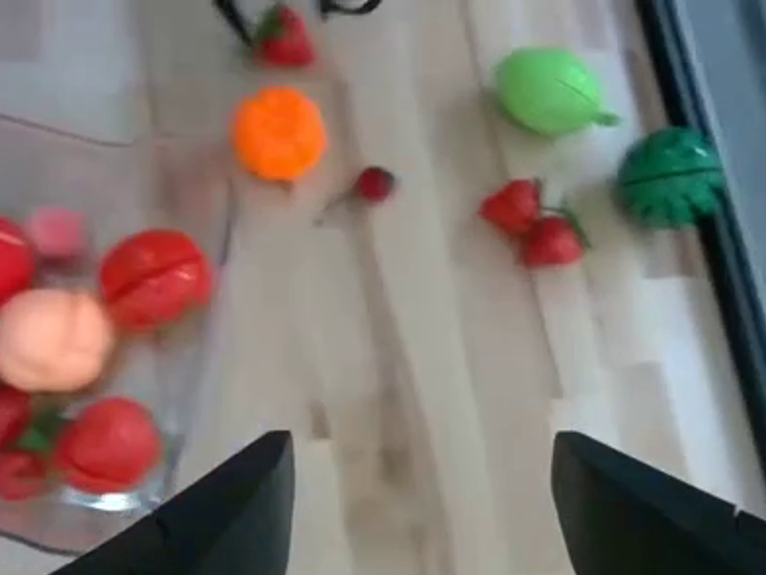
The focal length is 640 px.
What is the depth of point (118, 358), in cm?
34.0
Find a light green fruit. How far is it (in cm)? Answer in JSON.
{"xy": [550, 96], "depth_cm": 38.7}
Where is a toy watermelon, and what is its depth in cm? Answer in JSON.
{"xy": [671, 178], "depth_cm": 38.0}
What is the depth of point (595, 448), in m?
0.10
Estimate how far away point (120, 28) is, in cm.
38.1
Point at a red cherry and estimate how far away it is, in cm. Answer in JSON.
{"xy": [16, 468], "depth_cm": 29.7}
